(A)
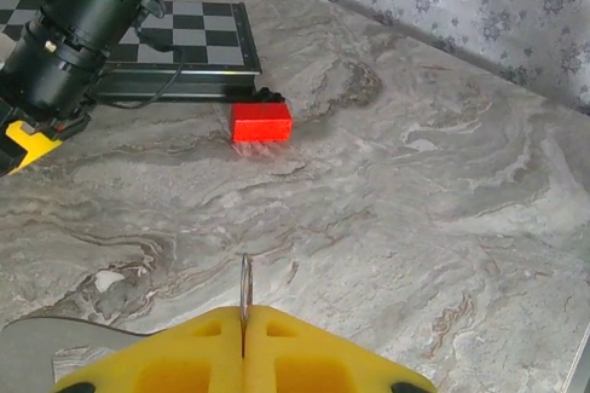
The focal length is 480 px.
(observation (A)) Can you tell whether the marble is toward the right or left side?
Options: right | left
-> right
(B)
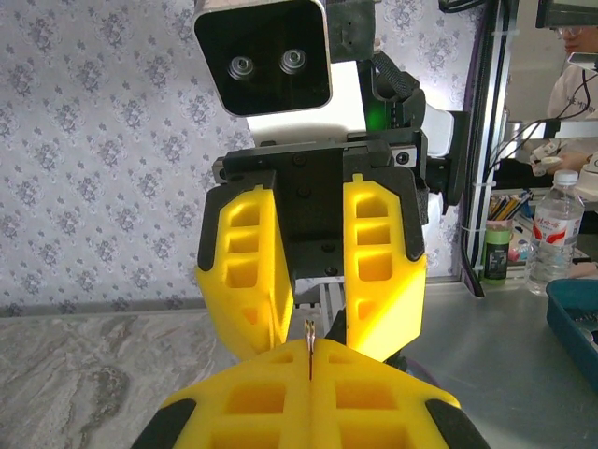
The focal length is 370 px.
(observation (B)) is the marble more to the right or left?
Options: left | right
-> left
